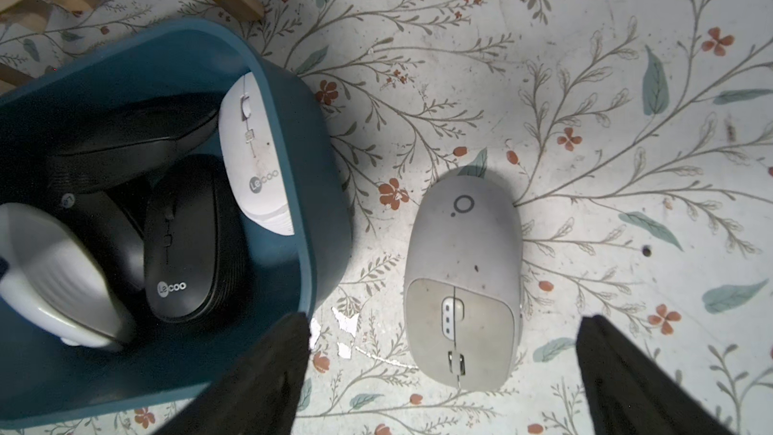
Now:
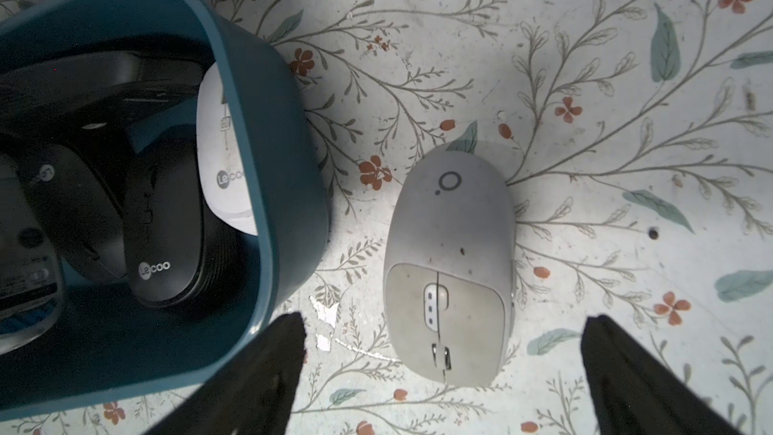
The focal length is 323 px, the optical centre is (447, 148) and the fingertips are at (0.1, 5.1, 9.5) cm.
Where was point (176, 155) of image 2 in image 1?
[195, 181]
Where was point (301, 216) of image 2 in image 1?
[330, 235]
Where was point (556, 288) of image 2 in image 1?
[559, 300]
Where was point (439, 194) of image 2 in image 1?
[454, 216]
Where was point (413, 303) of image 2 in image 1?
[431, 314]
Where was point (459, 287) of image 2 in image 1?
[473, 300]
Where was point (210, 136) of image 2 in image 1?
[237, 151]
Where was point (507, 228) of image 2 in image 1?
[515, 245]
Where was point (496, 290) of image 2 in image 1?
[506, 303]
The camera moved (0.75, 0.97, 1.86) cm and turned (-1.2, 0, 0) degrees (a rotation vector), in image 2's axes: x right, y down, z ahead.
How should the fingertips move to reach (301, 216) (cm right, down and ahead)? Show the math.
In image 1: (330, 235)
Lens distortion: small
Corrected for the turn = (330, 235) rotated by (1.2, 0, 0) degrees = (331, 228)
Shift in x = 331 - 301 = 30 px
Pixels from centre = 331 - 447 = -116 px
Depth = (focal length * move right - pixels from centre * move ahead) / shift = (323 * 0.75 - (-116) * 1.86) / 30 = (242.25 - (-215.76)) / 30 = 458.01 / 30 = 15.3 cm
Right of the camera: about -6.9 cm
Down from the camera: about 3.0 cm
Offset = (right, down, depth) - fingertips = (-6.9, 3.0, 15.3) - (0.1, 5.1, 9.5) = (-7.0, -2.1, 5.8) cm
Between the fingers? no
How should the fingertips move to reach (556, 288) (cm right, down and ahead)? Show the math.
In image 1: (559, 300)
Lens distortion: small
Corrected for the turn = (559, 300) rotated by (1.2, 0, 0) degrees = (558, 292)
Shift in y = 292 - 288 = 4 px, too small to triangulate
Depth by eye: about 16.9 cm
Right of the camera: about 5.7 cm
Down from the camera: about 6.8 cm
Offset = (right, down, depth) - fingertips = (5.7, 6.8, 16.9) - (0.1, 5.1, 9.5) = (5.6, 1.7, 7.4) cm
Between the fingers? no
